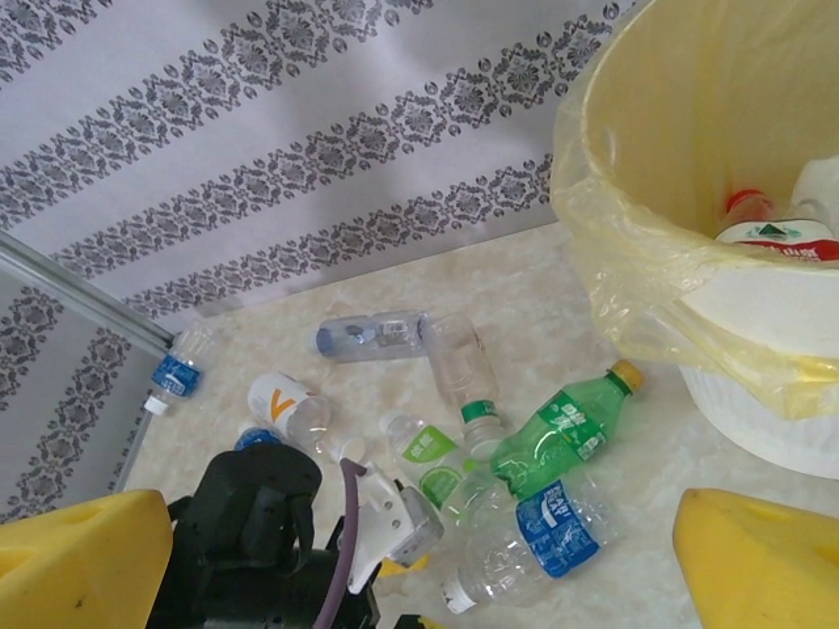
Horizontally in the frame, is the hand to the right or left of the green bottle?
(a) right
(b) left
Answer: (b) left
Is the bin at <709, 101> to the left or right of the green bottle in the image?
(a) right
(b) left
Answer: (a) right
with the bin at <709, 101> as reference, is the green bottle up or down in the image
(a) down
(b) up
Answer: (a) down
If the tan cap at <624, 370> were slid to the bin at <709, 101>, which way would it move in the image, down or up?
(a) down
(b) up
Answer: (b) up
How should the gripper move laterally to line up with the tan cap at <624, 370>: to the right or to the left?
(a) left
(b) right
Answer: (b) right
